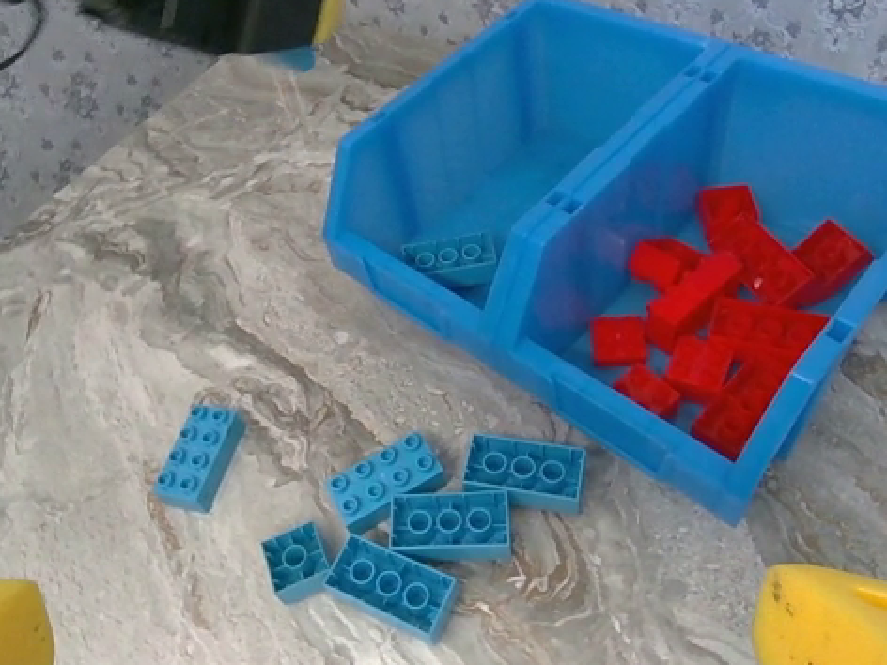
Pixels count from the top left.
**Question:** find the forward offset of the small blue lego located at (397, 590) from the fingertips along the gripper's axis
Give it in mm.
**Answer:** Roughly 212 mm ahead of the tips.

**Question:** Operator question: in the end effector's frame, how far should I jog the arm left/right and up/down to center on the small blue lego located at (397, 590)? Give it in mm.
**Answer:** You'd move 2 mm to the right and 208 mm down.

